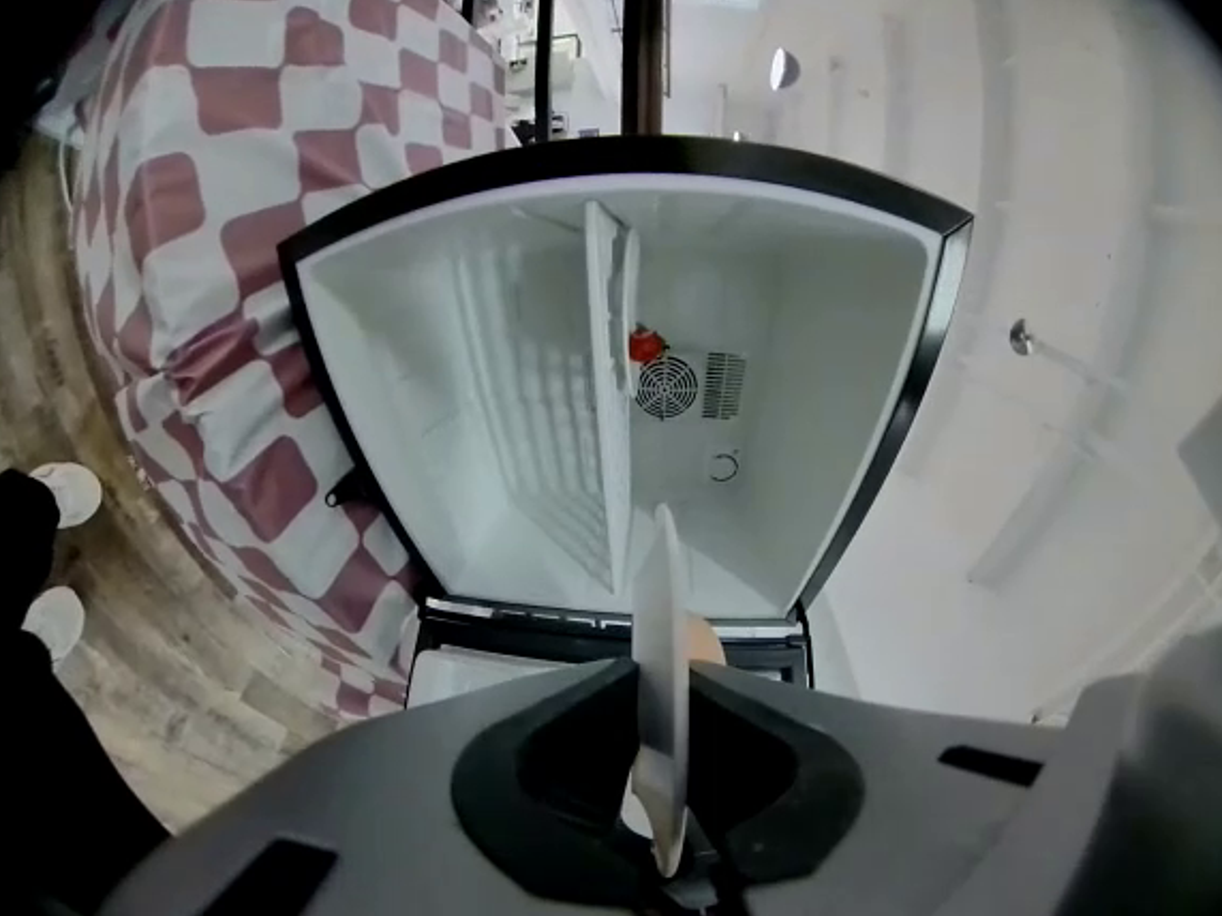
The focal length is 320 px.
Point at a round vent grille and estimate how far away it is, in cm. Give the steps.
Location: (664, 384)
Endpoints: (644, 410), (691, 364)
Span in pixels = sqrt((691 - 644)^2 + (410 - 364)^2) = 66 px
True span: about 8.1 cm
Depth = focal length * true span / span in pixels = 320 * 8.1 / 66 = 39.3 cm
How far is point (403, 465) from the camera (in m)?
0.267
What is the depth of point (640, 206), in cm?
14.5
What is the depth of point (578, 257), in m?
0.291
